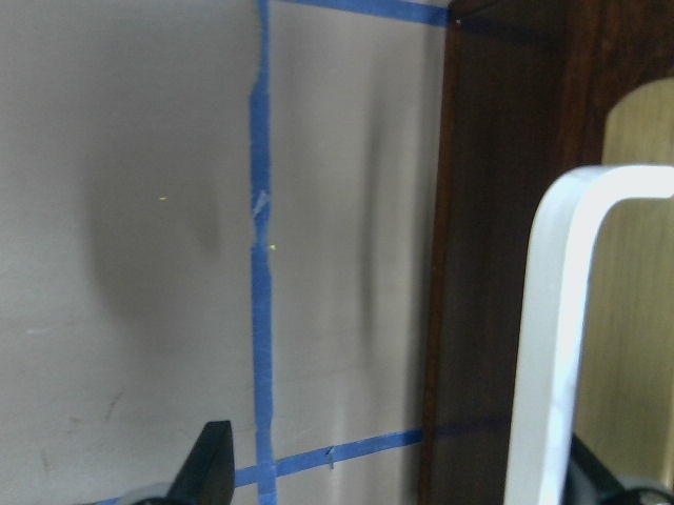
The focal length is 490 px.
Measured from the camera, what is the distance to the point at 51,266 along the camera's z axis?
0.702ft

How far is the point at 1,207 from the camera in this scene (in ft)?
0.664

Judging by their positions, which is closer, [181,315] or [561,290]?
[561,290]

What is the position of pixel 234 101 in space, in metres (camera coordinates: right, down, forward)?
(-0.052, -0.070, 0.230)

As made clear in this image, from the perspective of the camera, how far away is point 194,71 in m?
0.220

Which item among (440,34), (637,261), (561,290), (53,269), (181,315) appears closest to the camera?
(561,290)

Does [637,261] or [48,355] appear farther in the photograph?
[48,355]

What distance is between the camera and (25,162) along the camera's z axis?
0.202 meters

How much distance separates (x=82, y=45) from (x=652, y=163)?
21.9 cm

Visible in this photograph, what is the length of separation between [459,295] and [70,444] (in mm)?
206

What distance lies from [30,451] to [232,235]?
136mm

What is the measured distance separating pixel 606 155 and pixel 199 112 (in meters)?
0.169

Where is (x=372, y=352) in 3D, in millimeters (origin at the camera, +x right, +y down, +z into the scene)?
(16, 59, 288)

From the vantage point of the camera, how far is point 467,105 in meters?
0.252

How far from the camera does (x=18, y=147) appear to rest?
200 millimetres

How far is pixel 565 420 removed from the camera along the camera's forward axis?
128mm

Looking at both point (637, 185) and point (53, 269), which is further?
point (53, 269)

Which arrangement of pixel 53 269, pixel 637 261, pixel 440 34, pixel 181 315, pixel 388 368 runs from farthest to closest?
pixel 388 368
pixel 440 34
pixel 181 315
pixel 53 269
pixel 637 261

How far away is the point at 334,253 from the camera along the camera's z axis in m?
0.266

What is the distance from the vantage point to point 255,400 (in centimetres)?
26.5

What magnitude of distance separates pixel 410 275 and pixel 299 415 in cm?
10.2

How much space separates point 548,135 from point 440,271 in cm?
10.0

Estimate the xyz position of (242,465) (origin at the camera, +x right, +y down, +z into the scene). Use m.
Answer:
(-0.056, 0.117, 0.270)
